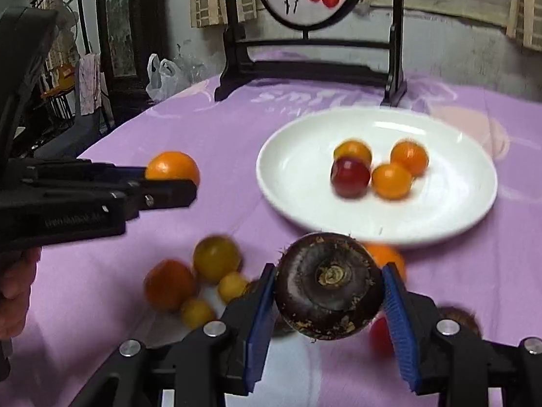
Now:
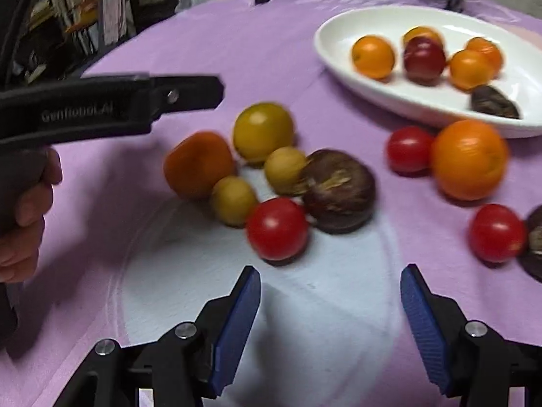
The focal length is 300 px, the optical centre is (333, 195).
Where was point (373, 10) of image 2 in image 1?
[312, 119]
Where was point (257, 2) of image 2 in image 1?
[217, 99]
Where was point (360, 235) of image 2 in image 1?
[289, 339]
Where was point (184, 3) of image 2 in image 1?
[154, 83]
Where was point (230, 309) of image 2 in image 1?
on the gripper
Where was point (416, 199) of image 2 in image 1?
hidden
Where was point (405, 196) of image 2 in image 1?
hidden
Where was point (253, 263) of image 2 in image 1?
hidden
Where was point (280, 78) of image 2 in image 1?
[231, 196]
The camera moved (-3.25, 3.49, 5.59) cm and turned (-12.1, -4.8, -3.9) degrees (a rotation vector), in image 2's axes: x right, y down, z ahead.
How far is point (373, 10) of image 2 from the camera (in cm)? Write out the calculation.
Same point in image 1: (312, 119)
Lens distortion: too large to triangulate
Depth: about 30.5 cm
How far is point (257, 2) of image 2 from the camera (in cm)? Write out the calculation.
Same point in image 1: (217, 99)
Lens distortion: too large to triangulate
Depth: about 46.5 cm
